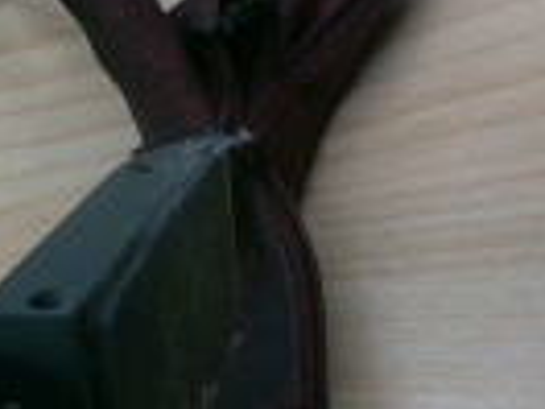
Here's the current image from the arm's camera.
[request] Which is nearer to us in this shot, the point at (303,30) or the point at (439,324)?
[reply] The point at (439,324).
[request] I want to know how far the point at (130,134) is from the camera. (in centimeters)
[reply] 19.7 centimetres.
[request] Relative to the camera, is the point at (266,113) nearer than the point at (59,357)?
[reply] Nope.
